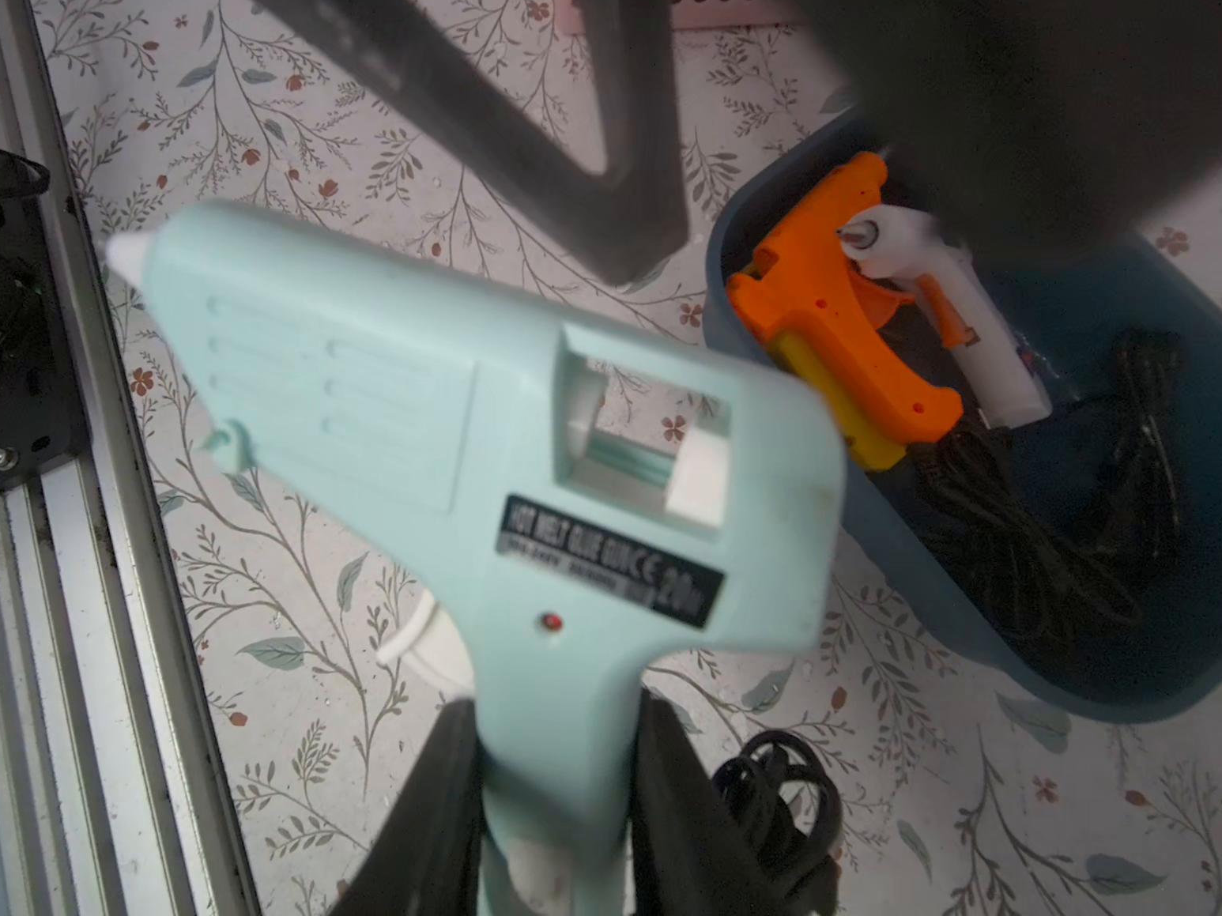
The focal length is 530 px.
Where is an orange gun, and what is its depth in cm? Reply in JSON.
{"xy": [805, 292], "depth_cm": 24.2}
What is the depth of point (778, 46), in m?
0.341
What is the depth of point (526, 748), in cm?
7.5
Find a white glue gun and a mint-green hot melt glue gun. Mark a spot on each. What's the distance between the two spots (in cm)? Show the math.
White glue gun: at (889, 239), depth ~ 23.4 cm
Mint-green hot melt glue gun: at (389, 377), depth ~ 6.5 cm
Offset across the image ~ 18.3 cm
Depth offset = 23.4 - 6.5 = 16.9 cm
Distance = sqrt(offset across the image**2 + depth offset**2) = sqrt(18.3**2 + 16.9**2) = 24.9 cm
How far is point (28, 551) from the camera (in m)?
0.284
